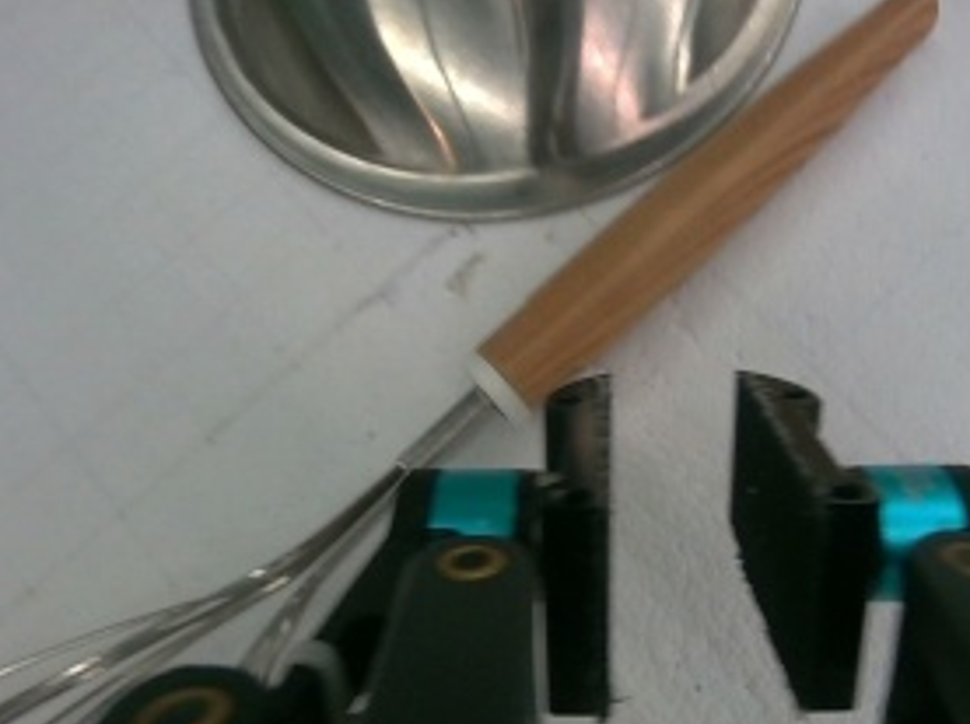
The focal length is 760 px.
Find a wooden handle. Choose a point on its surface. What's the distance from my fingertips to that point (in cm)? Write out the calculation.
Where the fingertips would meet: at (655, 455), depth: about 11.2 cm
Wooden handle: at (639, 260), depth: about 14.1 cm
Ahead = object depth - fingertip depth = 14.1 - 11.2 = 2.9 cm
Right of the fingertips: about -0.1 cm
Down from the fingertips: about -3.4 cm
Straight-line distance = sqrt(ahead^2 + right^2 + down^2) = sqrt(2.9^2 + (-0.1)^2 + (-3.4)^2) = 4.5 cm
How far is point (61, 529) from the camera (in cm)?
16.0
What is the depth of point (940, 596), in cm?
6.5
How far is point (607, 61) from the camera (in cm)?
16.5
